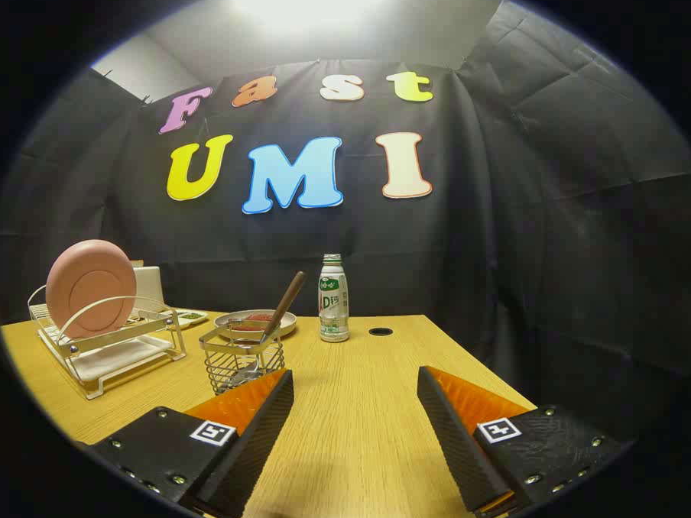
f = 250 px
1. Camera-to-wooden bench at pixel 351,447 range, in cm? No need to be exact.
Along the camera's viewing axis, the wooden bench at pixel 351,447 is 16 centimetres out.
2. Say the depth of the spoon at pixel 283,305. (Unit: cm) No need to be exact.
Looking through the camera, the spoon at pixel 283,305 is about 32 centimetres away.
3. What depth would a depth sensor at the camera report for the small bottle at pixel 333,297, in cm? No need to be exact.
Seen from the camera, the small bottle at pixel 333,297 lies at a depth of 50 centimetres.
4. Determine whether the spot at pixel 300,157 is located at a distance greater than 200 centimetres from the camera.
no
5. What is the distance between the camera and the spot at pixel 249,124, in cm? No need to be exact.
The image puts the spot at pixel 249,124 at a depth of 80 centimetres.
